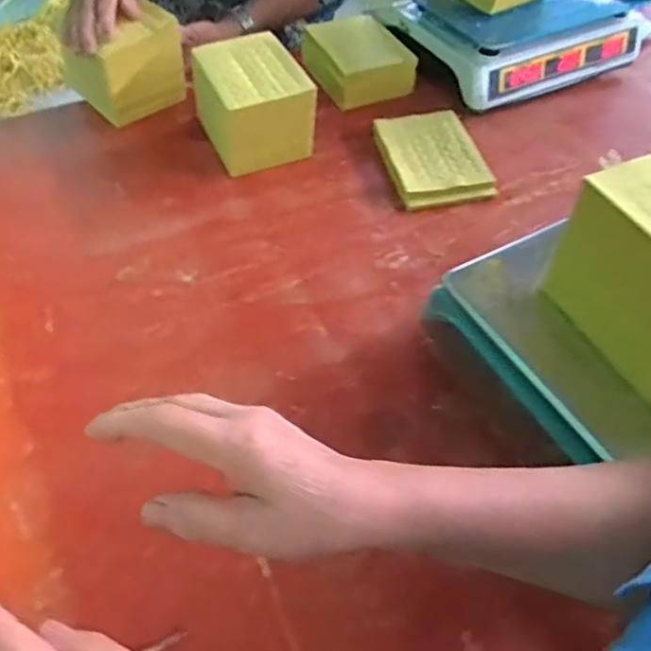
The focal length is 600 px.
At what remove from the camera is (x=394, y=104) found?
2.771 feet

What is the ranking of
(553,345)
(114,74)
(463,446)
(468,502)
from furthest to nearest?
(114,74) > (463,446) > (553,345) > (468,502)

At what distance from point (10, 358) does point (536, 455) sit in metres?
0.518

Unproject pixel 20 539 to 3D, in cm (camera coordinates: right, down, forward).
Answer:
(-25.5, 17.9, 49.8)

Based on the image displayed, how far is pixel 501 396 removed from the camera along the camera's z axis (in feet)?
1.875

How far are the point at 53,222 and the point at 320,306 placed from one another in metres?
0.353

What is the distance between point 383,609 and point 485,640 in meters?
0.077

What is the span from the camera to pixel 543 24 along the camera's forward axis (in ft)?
2.821

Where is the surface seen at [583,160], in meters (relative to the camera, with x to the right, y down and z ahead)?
(0.349, -0.224, 0.819)

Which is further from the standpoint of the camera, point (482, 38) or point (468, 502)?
point (482, 38)

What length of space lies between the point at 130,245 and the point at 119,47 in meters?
0.277

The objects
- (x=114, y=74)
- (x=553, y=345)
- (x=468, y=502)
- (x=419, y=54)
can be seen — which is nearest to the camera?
(x=468, y=502)

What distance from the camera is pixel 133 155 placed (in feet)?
2.594

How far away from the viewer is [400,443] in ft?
1.861

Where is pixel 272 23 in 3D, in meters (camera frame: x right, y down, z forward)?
(-0.100, -0.579, 1.123)

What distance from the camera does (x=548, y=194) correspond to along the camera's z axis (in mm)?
773

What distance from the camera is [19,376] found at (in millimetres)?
587

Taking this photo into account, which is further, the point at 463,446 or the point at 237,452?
the point at 463,446

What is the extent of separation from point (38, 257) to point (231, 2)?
0.600 meters

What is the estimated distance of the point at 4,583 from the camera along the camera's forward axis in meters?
0.475

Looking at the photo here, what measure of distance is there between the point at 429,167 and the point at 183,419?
1.865 ft

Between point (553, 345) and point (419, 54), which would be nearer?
point (553, 345)

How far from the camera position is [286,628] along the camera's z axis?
1.532ft
